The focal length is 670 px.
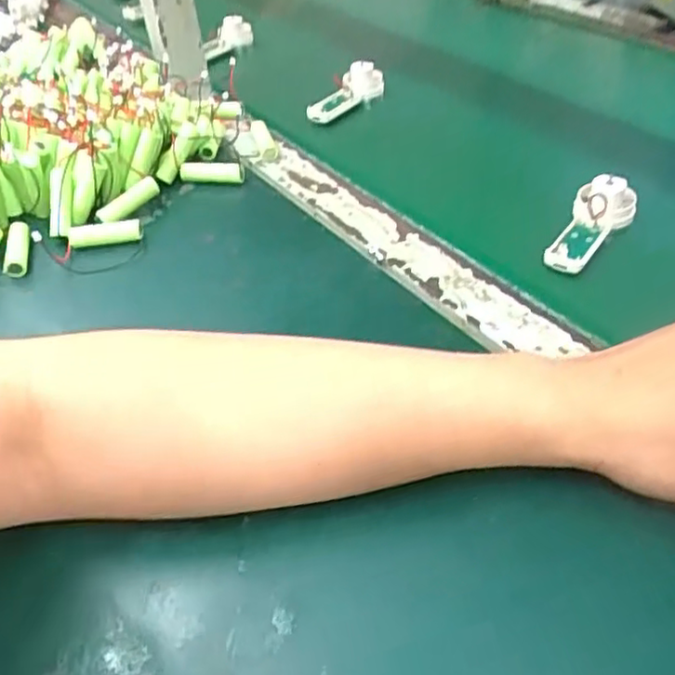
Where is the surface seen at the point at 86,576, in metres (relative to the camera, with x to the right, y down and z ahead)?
(-0.105, 0.100, 0.278)

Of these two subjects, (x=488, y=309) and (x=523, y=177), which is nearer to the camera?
(x=488, y=309)

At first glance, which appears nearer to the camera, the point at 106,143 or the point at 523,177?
the point at 106,143

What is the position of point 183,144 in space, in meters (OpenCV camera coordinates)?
(-0.121, -0.152, 0.528)

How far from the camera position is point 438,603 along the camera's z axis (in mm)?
270

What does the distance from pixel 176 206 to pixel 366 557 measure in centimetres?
33.1

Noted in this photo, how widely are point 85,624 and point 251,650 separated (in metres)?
0.067

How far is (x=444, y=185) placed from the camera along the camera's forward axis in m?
0.806

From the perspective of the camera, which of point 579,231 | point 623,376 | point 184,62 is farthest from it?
point 184,62

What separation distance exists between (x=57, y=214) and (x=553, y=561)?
1.381 ft

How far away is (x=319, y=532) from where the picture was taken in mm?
295

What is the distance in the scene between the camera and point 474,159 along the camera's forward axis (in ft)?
2.587

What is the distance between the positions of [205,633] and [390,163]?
0.593m

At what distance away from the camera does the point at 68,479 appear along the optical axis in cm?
26.9

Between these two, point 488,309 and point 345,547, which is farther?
point 488,309

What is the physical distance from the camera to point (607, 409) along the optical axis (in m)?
0.282

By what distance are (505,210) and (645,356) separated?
58.4 cm

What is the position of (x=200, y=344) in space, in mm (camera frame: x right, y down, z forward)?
(-63, 3, 309)

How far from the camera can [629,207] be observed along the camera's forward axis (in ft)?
1.493

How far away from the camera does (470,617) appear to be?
0.266 m

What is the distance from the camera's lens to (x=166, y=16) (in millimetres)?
602

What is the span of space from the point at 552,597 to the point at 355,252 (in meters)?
0.257

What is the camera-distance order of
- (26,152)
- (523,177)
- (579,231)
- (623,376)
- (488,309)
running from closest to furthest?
(623,376)
(488,309)
(579,231)
(26,152)
(523,177)
